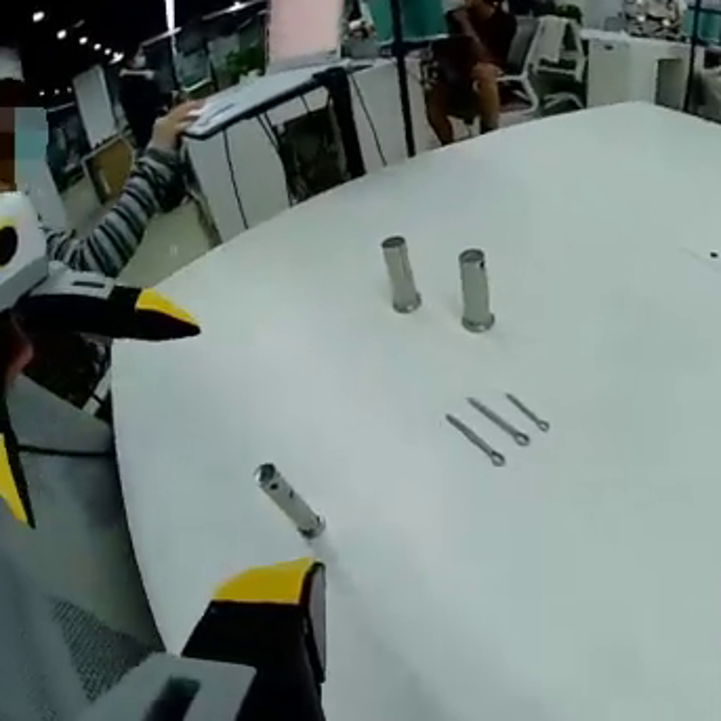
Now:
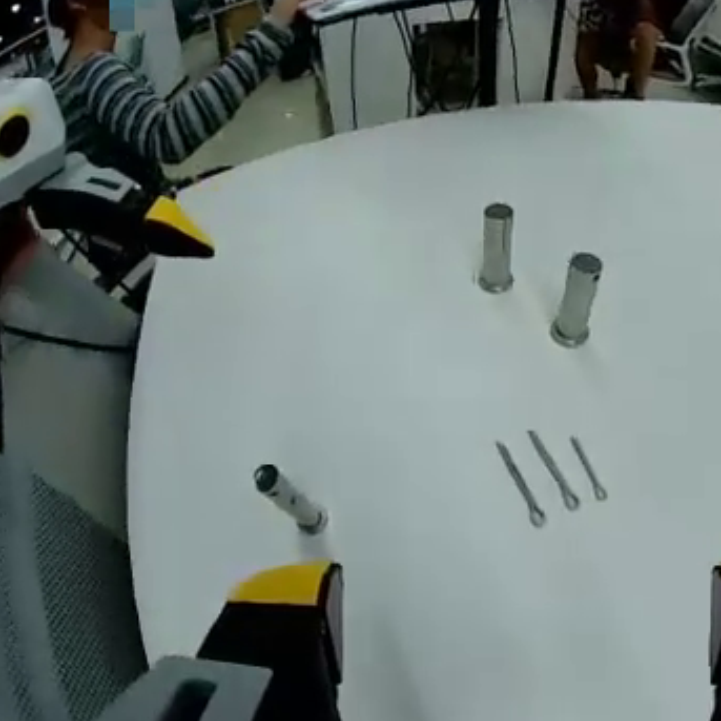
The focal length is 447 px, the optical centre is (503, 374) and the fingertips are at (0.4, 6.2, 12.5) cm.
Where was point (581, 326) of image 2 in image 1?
[485, 312]
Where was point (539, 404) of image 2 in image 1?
[469, 378]
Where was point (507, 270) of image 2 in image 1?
[413, 288]
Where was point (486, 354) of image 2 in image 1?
[415, 355]
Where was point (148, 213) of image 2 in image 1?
[136, 303]
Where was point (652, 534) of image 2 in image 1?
[599, 446]
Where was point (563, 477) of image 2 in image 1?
[509, 424]
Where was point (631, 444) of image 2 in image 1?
[556, 385]
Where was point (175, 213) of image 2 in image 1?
[159, 300]
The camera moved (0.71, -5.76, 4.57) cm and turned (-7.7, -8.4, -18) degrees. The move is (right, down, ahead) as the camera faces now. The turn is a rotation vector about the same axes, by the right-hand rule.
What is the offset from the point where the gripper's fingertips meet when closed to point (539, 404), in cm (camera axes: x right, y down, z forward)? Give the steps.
Match in image 1: (469, 378)
Lens distortion: small
Corrected for the turn = (469, 378) rotated by (7.7, 8.4, 18) degrees = (544, 318)
Shift in y = 318 − 404 = -86 px
Pixels from centre = 318 − 374 = -56 px
Depth = (focal length × move down − pixels from centre × move ahead) / shift = (447 × (-5.76) − (-56) × 4.57) / (-86) = (-2574.72 − (-255.92)) / (-86) = -2318.8 / (-86) = 27.0 cm
Right of the camera = (x − centre x) × depth / focal length = (539 − 503) × 27.0 / 447 = 2.2 cm
Down from the camera = (y − centre y) × depth / focal length = (404 − 374) × 27.0 / 447 = 1.8 cm
From the fingertips = (right, down, depth) − fingertips = (2.2, 1.8, 27.0) − (0.4, 6.2, 12.5) = (1.8, -4.4, 14.5) cm
Would closing now pinch that exact spot? no
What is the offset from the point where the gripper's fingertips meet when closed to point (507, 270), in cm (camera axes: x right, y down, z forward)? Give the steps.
Match in image 1: (413, 288)
Lens distortion: small
Corrected for the turn = (413, 288) rotated by (7.7, 8.4, 18) degrees = (518, 212)
Shift in y = 212 − 270 = -58 px
Pixels from centre = 212 − 374 = -162 px
Depth = (focal length × move down − pixels from centre × move ahead) / shift = (447 × (-5.76) − (-162) × 4.57) / (-58) = (-2574.72 − (-740.34)) / (-58) = -1834.38 / (-58) = 31.6 cm
Right of the camera = (x − centre x) × depth / focal length = (507 − 503) × 31.6 / 447 = 0.3 cm
Down from the camera = (y − centre y) × depth / focal length = (270 − 374) × 31.6 / 447 = -7.4 cm
From the fingertips = (right, down, depth) − fingertips = (0.3, -7.4, 31.6) − (0.4, 6.2, 12.5) = (-0.1, -13.6, 19.1) cm
Would closing now pinch that exact spot? no
